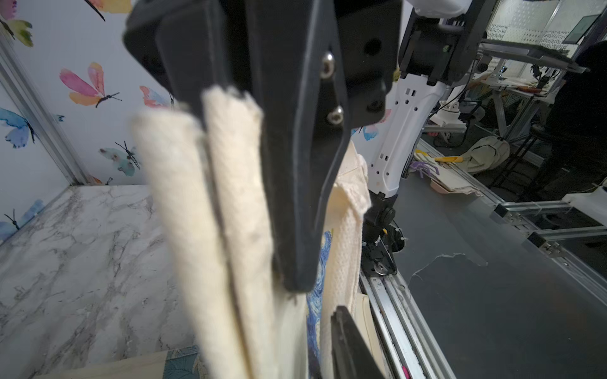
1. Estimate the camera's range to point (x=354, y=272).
11.2 centimeters.
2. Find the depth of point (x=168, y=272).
42.1 centimeters.
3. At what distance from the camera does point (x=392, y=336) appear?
37.1 centimeters.
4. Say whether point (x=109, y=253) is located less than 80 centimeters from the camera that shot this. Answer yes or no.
Yes.
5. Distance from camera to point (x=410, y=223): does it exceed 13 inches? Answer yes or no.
Yes.
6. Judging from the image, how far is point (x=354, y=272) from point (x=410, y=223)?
55.0 centimeters.
